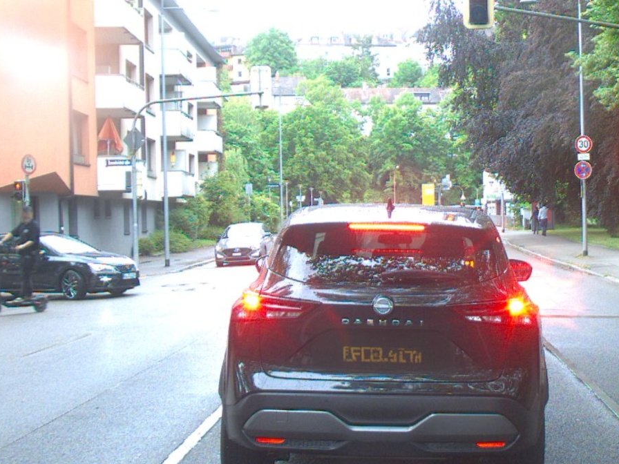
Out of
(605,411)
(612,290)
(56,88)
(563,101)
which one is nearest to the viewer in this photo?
(605,411)

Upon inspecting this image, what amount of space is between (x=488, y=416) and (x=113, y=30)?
122ft

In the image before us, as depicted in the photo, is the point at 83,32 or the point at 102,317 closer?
the point at 102,317

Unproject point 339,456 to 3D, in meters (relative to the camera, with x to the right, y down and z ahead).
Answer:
(0.15, 1.09, 5.72)

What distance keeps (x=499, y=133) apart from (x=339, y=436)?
54.9m

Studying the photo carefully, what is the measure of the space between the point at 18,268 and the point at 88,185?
17.8 m

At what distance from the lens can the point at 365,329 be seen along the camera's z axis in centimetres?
570

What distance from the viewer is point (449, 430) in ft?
18.4

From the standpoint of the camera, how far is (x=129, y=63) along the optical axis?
4695 cm

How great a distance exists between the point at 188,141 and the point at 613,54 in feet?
98.1

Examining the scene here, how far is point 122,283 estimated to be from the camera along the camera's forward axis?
2524cm

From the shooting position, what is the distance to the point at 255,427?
5708 mm

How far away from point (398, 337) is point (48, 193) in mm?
31919

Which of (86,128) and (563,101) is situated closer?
(86,128)

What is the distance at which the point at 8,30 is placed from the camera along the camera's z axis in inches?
1379

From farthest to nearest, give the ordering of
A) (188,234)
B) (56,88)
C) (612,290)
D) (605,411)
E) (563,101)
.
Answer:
(188,234)
(563,101)
(56,88)
(612,290)
(605,411)

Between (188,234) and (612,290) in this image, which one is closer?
(612,290)

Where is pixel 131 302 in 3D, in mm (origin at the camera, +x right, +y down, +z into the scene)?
(-3530, 1348, 22941)

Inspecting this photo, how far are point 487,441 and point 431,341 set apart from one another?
564mm

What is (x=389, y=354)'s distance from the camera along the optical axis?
5703mm

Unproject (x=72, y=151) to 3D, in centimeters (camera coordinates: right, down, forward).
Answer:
(-753, -246, 3671)

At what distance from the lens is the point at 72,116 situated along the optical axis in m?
36.7

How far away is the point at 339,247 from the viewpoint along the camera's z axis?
5.74 m
